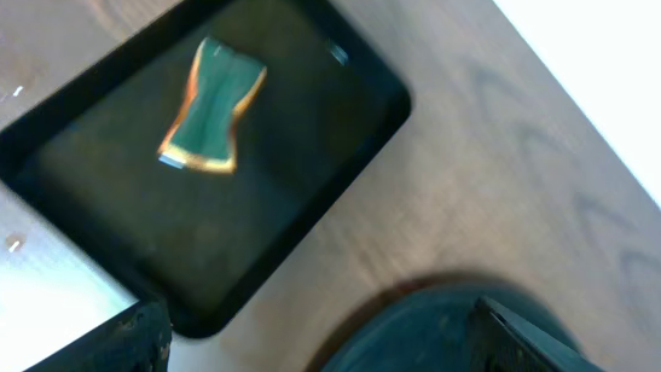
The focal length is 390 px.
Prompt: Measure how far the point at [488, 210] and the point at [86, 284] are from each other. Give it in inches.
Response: about 14.4 inches

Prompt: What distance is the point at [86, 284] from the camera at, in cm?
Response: about 27.1 centimeters

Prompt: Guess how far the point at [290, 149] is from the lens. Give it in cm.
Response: about 33.6 centimeters

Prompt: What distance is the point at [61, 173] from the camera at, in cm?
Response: about 27.0 centimeters

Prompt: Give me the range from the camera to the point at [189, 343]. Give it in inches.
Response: about 11.5 inches

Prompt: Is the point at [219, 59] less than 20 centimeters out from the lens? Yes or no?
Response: no

